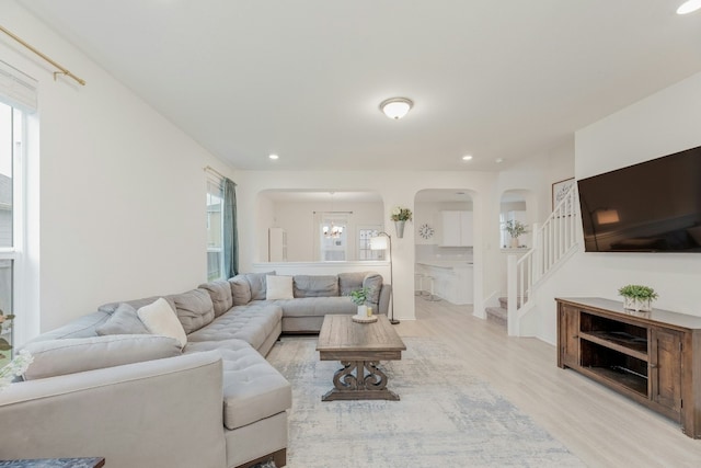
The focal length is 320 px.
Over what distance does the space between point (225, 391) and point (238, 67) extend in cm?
220

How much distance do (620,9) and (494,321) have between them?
443 cm

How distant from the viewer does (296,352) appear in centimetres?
383

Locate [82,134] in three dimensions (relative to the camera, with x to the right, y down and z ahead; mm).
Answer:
(-1880, -700, 2240)

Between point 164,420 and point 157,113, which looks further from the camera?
point 157,113

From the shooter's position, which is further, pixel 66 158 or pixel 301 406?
pixel 301 406

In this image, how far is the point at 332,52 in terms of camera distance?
2188 millimetres

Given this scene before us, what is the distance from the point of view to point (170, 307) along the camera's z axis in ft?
8.79

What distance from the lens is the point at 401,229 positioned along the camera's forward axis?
545 cm

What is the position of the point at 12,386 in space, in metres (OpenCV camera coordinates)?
(-1.36, 0.61, 1.28)

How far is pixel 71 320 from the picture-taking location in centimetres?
212

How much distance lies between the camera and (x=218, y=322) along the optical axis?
3400 millimetres

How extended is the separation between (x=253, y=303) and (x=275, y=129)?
244cm

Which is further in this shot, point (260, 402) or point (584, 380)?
point (584, 380)

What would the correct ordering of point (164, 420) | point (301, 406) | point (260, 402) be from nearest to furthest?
point (164, 420) → point (260, 402) → point (301, 406)

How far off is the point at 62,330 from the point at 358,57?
2506 millimetres

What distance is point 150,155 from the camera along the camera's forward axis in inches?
120

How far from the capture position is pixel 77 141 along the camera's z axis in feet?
7.18

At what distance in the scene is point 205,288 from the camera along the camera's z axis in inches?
148

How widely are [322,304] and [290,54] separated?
3.21m

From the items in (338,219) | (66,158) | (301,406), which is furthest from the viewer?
(338,219)

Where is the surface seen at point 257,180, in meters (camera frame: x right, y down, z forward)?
(-1.62, -0.94, 5.58)

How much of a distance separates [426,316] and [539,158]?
11.0 feet
